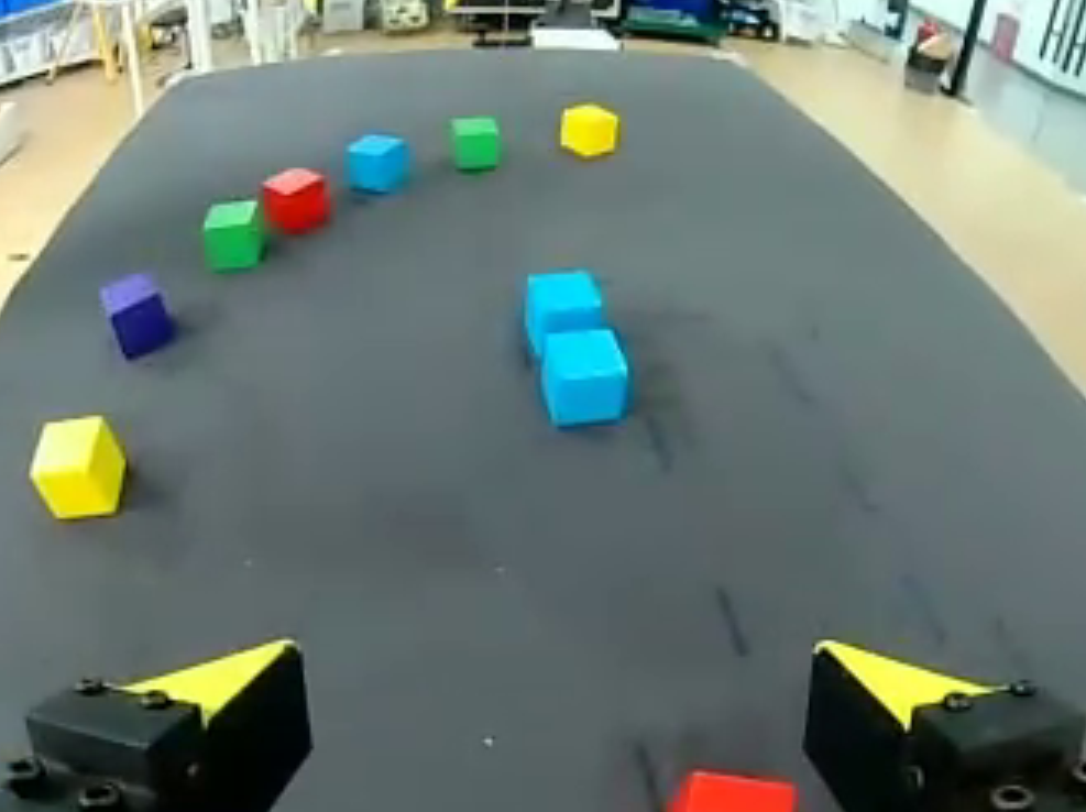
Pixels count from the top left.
- If this photo were flipped vertically, which side of the small blue cube @ (x=585, y=364) would the yellow cube @ (x=80, y=463) appear on, right or left?
A) right
B) left
- B)
- If the photo is cropped starting at the upper edge, would the yellow cube @ (x=80, y=463) be removed before the purple cube @ (x=140, y=315)?
A) no
B) yes
- A)
- If a divider were set up midway between the green cube @ (x=236, y=232) and the small blue cube @ (x=585, y=364), which compartment would the small blue cube @ (x=585, y=364) end up in, from the camera's view: left or right?
A) right
B) left
- A)
- Suppose the image is rotated 180 degrees. Which of the yellow cube @ (x=80, y=463) or the purple cube @ (x=140, y=315) would end up nearer the bottom edge?
A) the purple cube
B) the yellow cube
- A)
